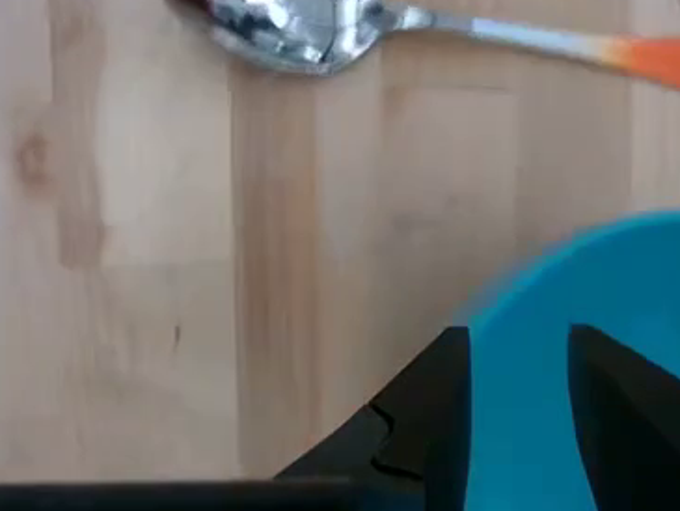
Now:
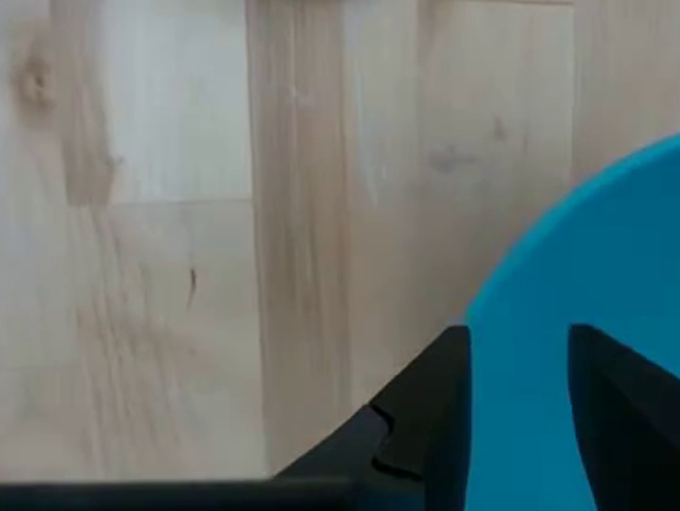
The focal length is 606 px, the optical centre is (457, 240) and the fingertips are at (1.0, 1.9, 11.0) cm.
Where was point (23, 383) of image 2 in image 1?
[9, 434]
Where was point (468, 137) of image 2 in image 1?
[424, 205]
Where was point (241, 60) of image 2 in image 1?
[225, 139]
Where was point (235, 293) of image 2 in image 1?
[215, 346]
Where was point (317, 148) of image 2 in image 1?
[291, 215]
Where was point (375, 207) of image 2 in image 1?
[342, 267]
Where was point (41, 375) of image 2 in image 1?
[28, 426]
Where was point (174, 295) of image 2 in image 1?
[158, 349]
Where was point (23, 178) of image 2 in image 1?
[19, 243]
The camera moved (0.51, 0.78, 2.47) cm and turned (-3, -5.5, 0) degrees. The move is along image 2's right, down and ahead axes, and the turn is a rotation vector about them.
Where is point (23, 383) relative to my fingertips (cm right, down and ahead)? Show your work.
Same point in image 1: (9, 434)
Lens distortion: small
With the camera's turn undone = (9, 434) rotated by (3, 5.5, 0) degrees = (99, 389)
Disparity in x = 99 − 23 = 76 px
Pixels from centre = 99 − 457 = -358 px
Depth = (focal length × move right − pixels from centre × move ahead) / disparity = (606 × 0.51 − (-358) × 2.47) / 76 = (309.06 − (-884.26)) / 76 = 1193.32 / 76 = 15.7 cm
Right of the camera ≈ -11.4 cm
Down from the camera ≈ 3.8 cm
From the fingertips = (right, down, depth) − fingertips = (-11.4, 3.8, 15.7) − (1.0, 1.9, 11.0) = (-12.4, 1.9, 4.7) cm
Between the fingers? no
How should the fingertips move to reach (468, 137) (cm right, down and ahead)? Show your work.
Same point in image 1: (424, 205)
Lens distortion: small
With the camera's turn undone = (424, 205) rotated by (3, 5.5, 0) degrees = (482, 173)
Disparity in y = 173 − 137 = 36 px
Pixels from centre = 173 − 240 = -67 px
Depth = (focal length × move down − pixels from centre × move ahead) / disparity = (606 × 0.78 − (-67) × 2.47) / 36 = (472.68 − (-165.49)) / 36 = 638.17 / 36 = 17.7 cm
Right of the camera = (x − centre x) × depth / focal length = (468 − 457) × 17.7 / 606 = 0.3 cm
Down from the camera = (y − centre y) × depth / focal length = (137 − 240) × 17.7 / 606 = -3.0 cm
From the fingertips = (right, down, depth) − fingertips = (0.3, -3.0, 17.7) − (1.0, 1.9, 11.0) = (-0.7, -4.9, 6.7) cm
Between the fingers? no
